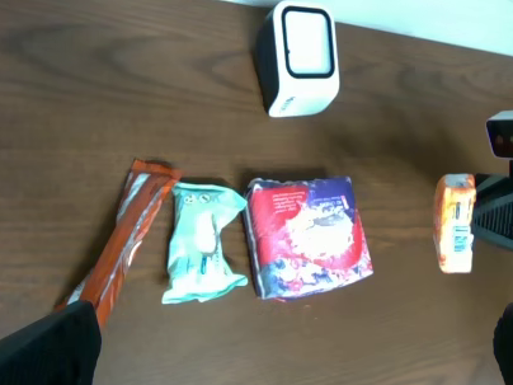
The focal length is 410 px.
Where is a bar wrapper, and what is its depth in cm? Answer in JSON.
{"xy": [455, 196], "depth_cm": 33.3}
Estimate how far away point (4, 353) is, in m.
0.067
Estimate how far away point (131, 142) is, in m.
0.437
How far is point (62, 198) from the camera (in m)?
0.390
